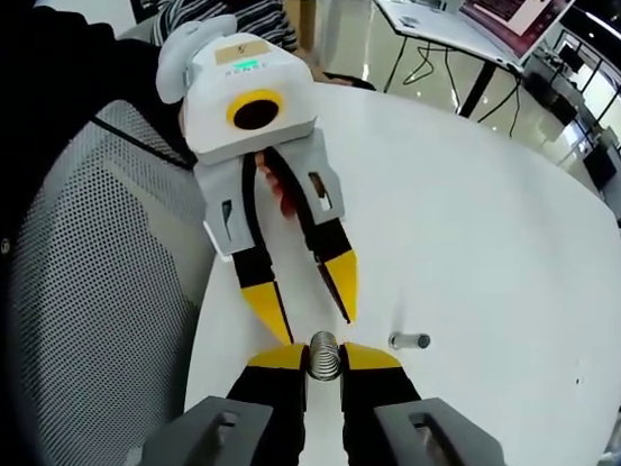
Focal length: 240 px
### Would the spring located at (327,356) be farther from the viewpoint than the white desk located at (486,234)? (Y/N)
N

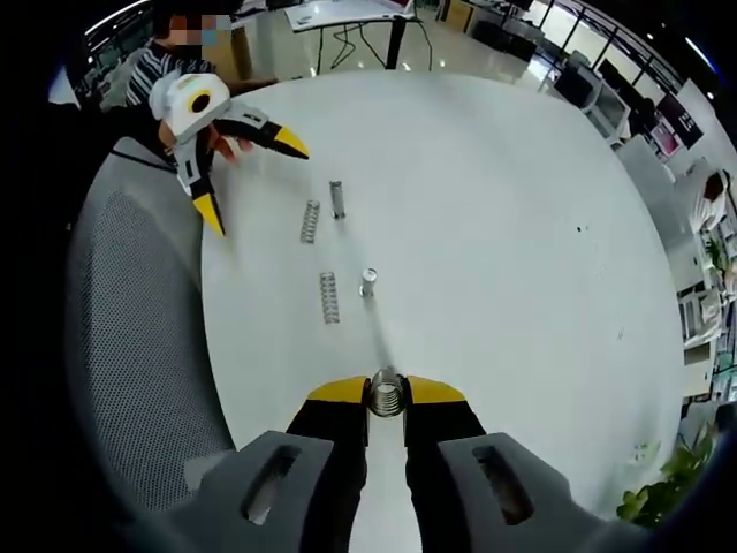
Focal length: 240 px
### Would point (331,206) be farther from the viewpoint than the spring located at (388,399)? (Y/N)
Y

